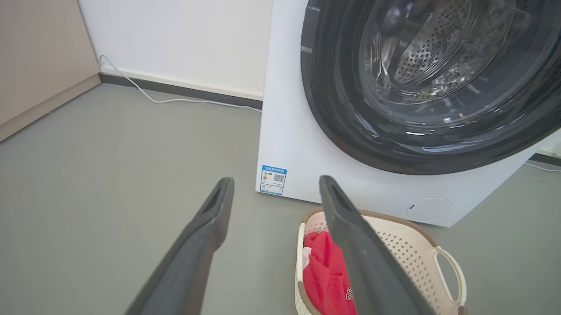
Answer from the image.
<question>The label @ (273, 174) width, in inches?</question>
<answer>2.5 inches</answer>
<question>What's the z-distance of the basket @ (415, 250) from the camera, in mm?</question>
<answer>462 millimeters</answer>
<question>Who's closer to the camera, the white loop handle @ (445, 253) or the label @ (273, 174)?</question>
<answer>The white loop handle</answer>
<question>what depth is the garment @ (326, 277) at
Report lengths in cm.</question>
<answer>38.7 centimeters</answer>
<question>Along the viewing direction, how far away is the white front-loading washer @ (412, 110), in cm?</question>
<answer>42.3 centimeters</answer>
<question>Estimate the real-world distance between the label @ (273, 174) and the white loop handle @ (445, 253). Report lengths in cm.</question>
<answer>40.8 centimeters</answer>
